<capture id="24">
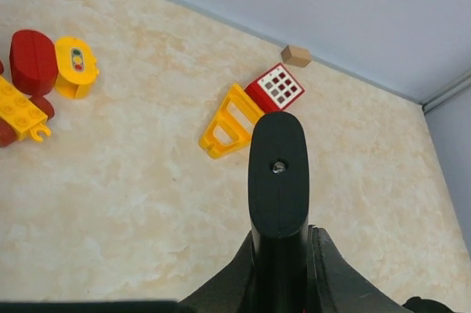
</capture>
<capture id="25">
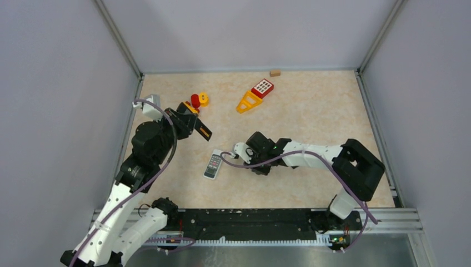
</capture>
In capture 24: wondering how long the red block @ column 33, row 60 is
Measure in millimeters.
I'd guess 71 mm.
